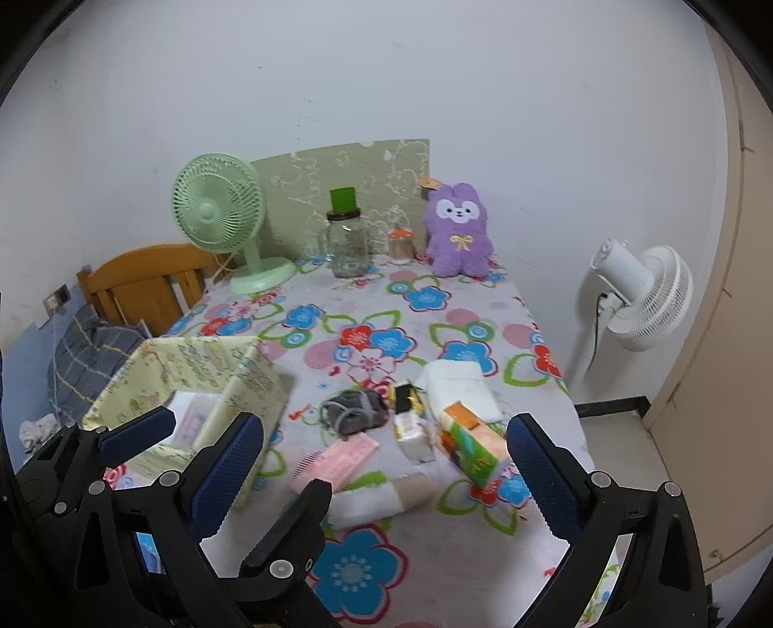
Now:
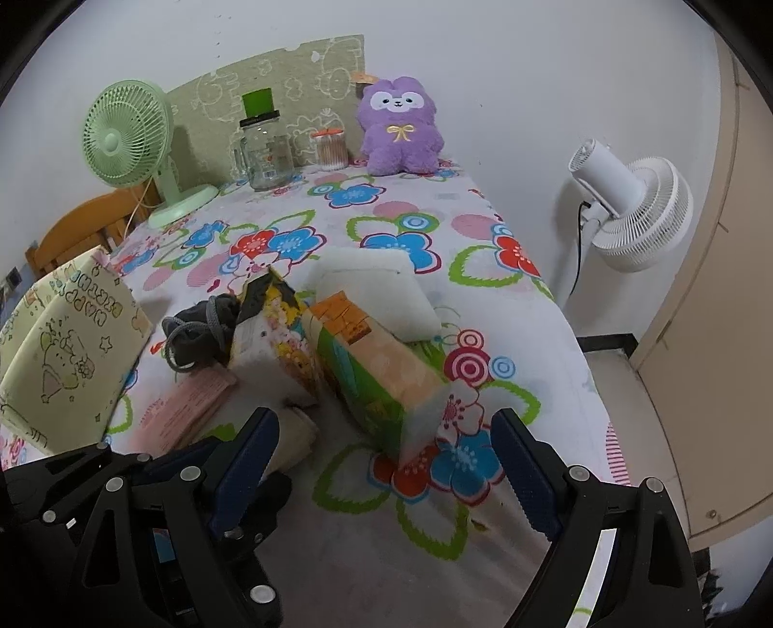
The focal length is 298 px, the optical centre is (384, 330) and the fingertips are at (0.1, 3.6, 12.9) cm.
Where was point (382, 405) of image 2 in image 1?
[487, 458]
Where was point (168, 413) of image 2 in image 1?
[330, 464]
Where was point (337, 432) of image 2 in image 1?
[448, 473]
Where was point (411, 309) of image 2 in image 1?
[487, 405]
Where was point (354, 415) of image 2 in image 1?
[461, 464]
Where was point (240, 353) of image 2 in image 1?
[406, 433]
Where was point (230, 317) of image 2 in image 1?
[377, 406]
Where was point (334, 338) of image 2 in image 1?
[461, 427]
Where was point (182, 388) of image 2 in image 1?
[339, 448]
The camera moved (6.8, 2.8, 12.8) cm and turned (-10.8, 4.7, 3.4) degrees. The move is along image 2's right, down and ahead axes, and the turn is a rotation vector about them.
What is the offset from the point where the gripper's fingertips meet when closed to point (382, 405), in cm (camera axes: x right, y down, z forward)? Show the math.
Same point in image 1: (487, 458)
Lens distortion: too large to triangulate
Estimated depth ~ 10.3 cm
Right of the camera = (x - centre x) * depth / focal length = (382 - 384) * 10.3 / 298 = -0.1 cm
Down from the camera = (y - centre y) * depth / focal length = (405 - 330) * 10.3 / 298 = 2.6 cm
From the fingertips = (right, down, depth) - fingertips = (-0.1, 2.6, 10.3) - (0.1, 3.6, 12.9) = (-0.2, -1.0, -2.6) cm
Between the fingers? maybe
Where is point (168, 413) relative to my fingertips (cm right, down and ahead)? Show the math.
Same point in image 1: (330, 464)
Lens distortion: too large to triangulate
Estimated depth ~ 14.4 cm
Right of the camera ~ -13.4 cm
Down from the camera ~ 5.1 cm
From the fingertips = (right, down, depth) - fingertips = (-13.4, 5.1, 14.4) - (0.1, 3.6, 12.9) = (-13.5, 1.5, 1.5) cm
Between the fingers? no
